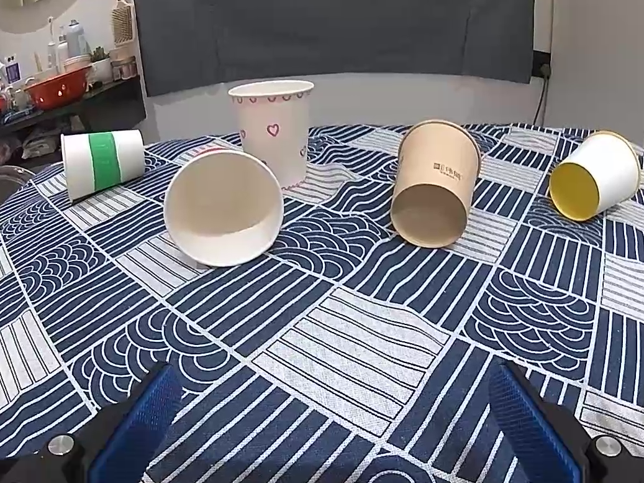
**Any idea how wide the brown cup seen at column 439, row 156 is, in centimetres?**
5.1 centimetres.

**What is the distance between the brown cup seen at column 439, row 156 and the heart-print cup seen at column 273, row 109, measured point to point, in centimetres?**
13.5 centimetres.

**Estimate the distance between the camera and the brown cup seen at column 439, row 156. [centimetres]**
24.2 centimetres.

